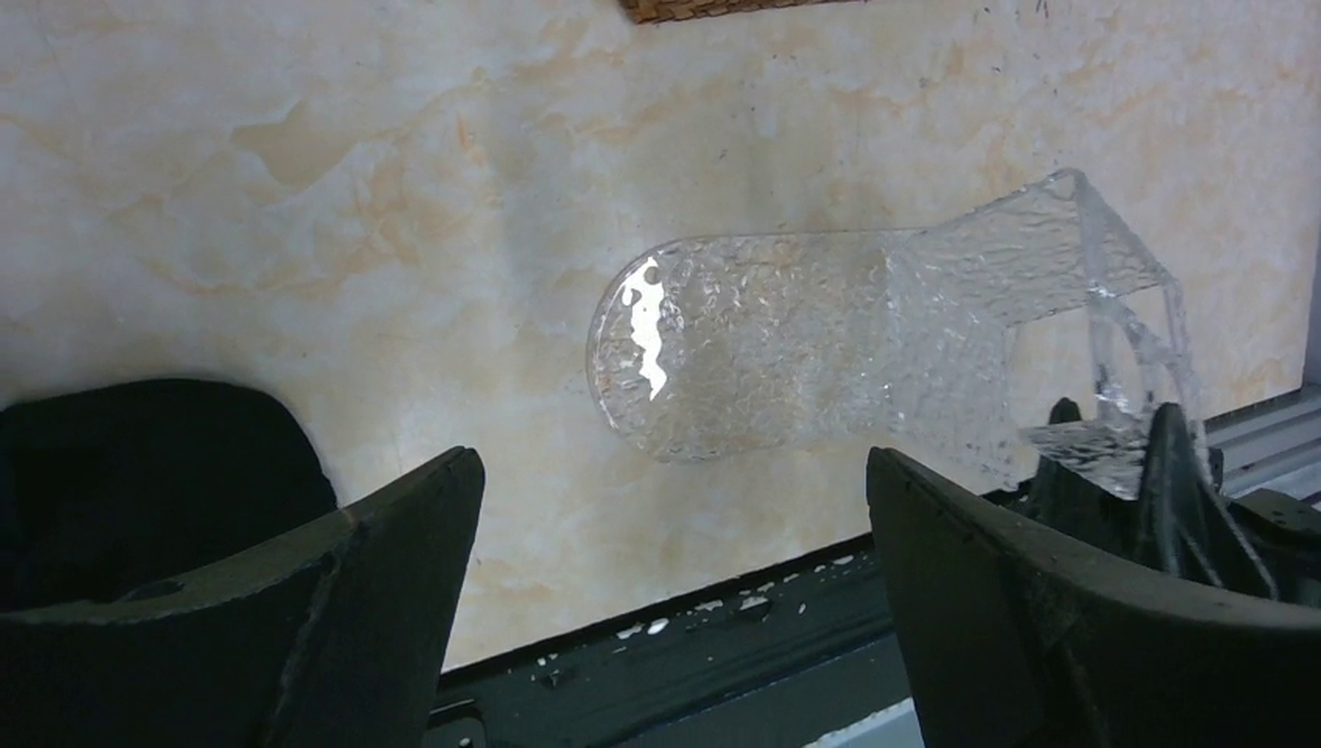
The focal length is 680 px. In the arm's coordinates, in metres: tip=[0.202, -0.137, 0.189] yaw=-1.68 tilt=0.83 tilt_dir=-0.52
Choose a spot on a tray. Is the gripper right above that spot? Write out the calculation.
Tray: at (779, 351)
Spot straight below the gripper: (519, 370)
Gap right in the picture ≈ 0.141 m
Gap up in the picture ≈ 0.003 m
Picture right, in the arm's axes = (cos(yaw), sin(yaw)) = (cos(-1.68), sin(-1.68)) = (-0.109, -0.994)
Picture up, in the arm's axes = (-sin(yaw), cos(yaw)) = (0.994, -0.109)
Move = gap right * picture right + gap up * picture up = 0.141 * (-0.109, -0.994) + 0.003 * (0.994, -0.109) = (-0.012, -0.140) m
New position = tip + move = (0.202, -0.137) + (-0.012, -0.140) = (0.190, -0.277) m
Length of the move = sqrt((-0.012)^2 + (-0.140)^2) = 0.141 m
Lined up (within 0.02 m)? 0.141 >= 0.02, so no
